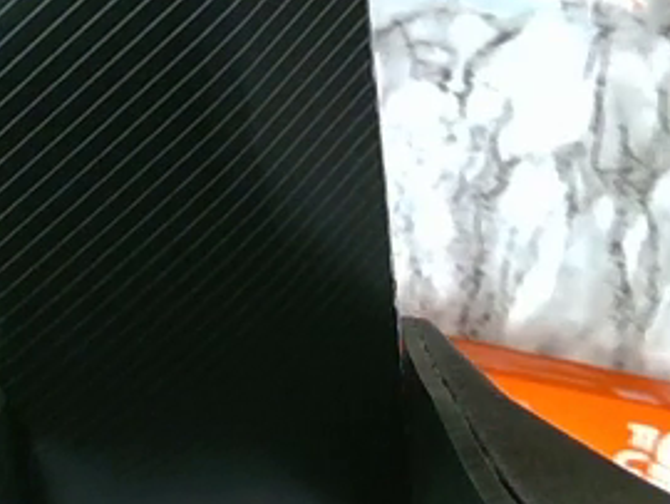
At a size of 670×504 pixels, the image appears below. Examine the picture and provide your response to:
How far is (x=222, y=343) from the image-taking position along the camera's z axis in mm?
109

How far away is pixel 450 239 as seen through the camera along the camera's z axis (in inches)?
12.30

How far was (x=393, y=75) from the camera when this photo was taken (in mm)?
297

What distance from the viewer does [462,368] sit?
4.60 inches

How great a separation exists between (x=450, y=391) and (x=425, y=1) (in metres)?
0.203

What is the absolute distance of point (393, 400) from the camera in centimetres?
11.9

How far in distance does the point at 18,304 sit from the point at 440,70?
0.701ft

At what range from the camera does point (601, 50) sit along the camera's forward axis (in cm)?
29.7

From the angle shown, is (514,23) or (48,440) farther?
(514,23)

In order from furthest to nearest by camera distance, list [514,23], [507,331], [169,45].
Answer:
1. [507,331]
2. [514,23]
3. [169,45]

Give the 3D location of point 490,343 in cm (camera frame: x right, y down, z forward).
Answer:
(5.0, 3.0, 32.3)

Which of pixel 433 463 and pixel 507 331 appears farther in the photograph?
pixel 507 331

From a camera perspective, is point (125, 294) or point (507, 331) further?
point (507, 331)

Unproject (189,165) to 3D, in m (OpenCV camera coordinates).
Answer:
(-0.015, -0.009, 0.098)

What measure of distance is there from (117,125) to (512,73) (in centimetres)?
22.0

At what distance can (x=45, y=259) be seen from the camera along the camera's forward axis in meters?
0.101

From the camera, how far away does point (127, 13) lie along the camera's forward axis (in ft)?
0.293

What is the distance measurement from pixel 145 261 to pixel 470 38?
0.693 feet

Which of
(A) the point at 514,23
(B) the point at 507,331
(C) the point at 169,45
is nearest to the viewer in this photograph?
(C) the point at 169,45

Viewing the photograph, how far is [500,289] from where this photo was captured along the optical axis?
31.8 centimetres

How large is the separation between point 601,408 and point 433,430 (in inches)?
8.53

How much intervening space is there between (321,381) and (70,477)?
0.031 metres

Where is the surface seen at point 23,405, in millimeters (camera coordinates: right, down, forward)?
(-35, 17, 107)
